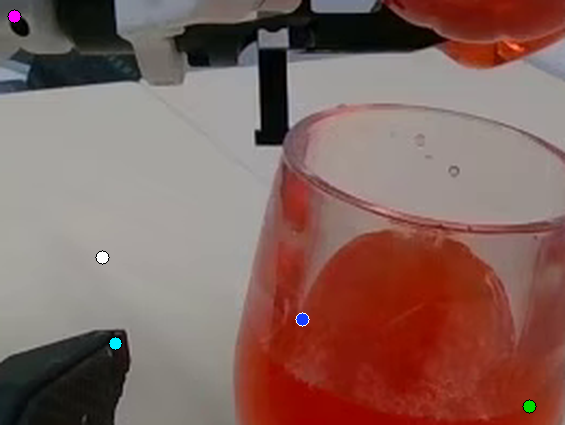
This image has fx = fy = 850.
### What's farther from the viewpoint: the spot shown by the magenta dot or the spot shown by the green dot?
the spot shown by the magenta dot

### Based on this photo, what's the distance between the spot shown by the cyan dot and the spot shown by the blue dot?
7.3 cm

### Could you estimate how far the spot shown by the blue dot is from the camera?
16.8 cm

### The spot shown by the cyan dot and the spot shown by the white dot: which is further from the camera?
the spot shown by the white dot

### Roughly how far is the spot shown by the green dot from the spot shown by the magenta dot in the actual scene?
16.7 cm

